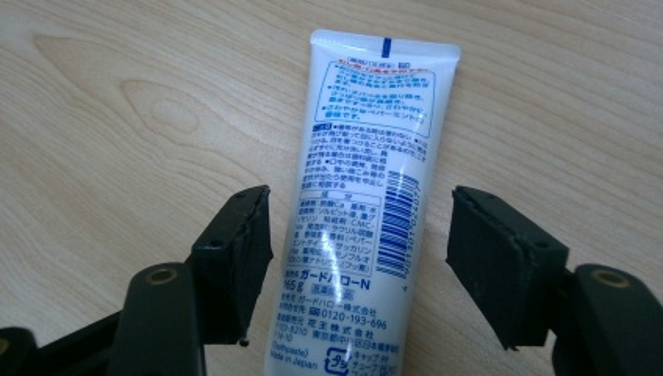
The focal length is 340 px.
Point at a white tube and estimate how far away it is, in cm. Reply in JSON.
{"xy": [380, 79], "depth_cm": 13.3}
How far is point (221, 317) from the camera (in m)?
0.072
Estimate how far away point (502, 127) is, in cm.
13.6
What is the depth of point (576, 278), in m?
0.064
